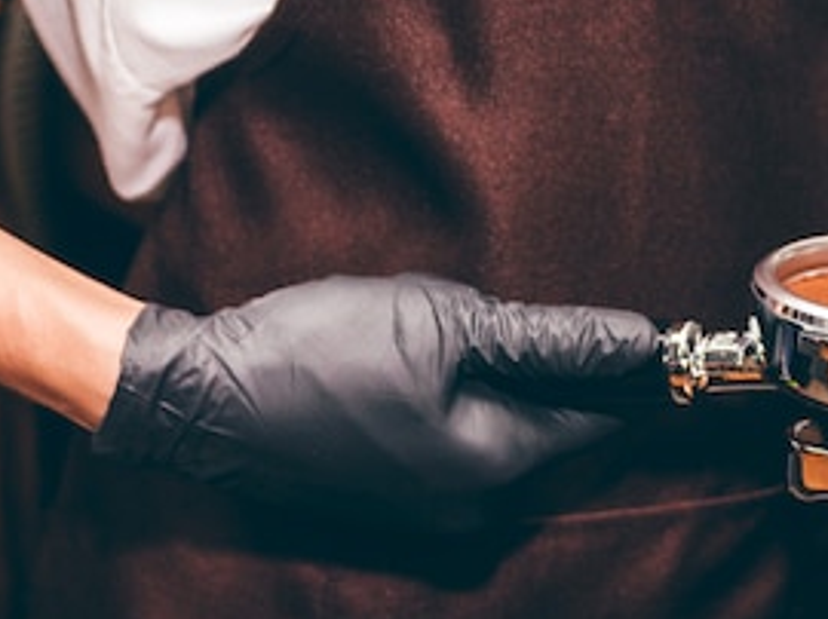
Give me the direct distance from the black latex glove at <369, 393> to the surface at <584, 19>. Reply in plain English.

Measured in 3D, the distance from the black latex glove at <369, 393> to the surface at <584, 19> is 11.7 cm.

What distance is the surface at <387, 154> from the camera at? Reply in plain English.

The distance between the camera and the surface at <387, 154> comes out to 100.6 cm.

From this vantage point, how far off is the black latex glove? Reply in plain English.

The distance between the lens and the black latex glove is 96.3 cm.

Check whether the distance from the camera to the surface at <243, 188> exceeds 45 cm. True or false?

true

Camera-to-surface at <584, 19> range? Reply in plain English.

The surface at <584, 19> appears at a camera distance of 100.2 cm.

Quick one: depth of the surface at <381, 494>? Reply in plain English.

In this image, the depth of the surface at <381, 494> is roughly 98.2 cm.

